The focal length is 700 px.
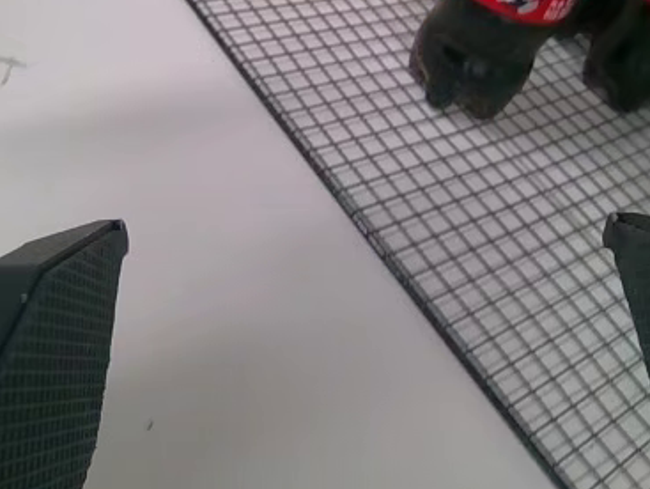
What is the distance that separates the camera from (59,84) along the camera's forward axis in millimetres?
300

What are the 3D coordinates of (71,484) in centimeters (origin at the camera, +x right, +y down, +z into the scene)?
(-2.9, 2.7, 8.0)

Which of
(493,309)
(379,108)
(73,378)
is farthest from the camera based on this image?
(379,108)

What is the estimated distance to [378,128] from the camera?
349 mm

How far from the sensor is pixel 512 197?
350 millimetres

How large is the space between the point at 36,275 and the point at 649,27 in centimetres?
38.4

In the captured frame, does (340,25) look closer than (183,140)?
No

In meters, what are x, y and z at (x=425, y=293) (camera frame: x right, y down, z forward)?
(0.042, 0.020, 0.295)

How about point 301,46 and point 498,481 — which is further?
point 301,46

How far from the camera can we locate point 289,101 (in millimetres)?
341

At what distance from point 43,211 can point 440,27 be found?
0.204 m

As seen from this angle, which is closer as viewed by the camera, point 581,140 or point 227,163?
point 227,163

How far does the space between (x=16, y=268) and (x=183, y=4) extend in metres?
0.315

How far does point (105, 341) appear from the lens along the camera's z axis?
0.094 metres

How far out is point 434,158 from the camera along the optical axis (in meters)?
0.348

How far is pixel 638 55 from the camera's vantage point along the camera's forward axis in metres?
0.388

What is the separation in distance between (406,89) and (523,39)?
0.069 meters

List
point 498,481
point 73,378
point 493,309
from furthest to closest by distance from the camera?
point 493,309 → point 498,481 → point 73,378

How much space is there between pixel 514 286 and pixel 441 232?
0.129 feet

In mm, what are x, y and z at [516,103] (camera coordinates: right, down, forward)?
(109, -81, 398)

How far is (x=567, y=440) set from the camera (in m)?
0.275

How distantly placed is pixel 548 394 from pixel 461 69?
0.161m

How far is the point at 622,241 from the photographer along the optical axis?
100 millimetres
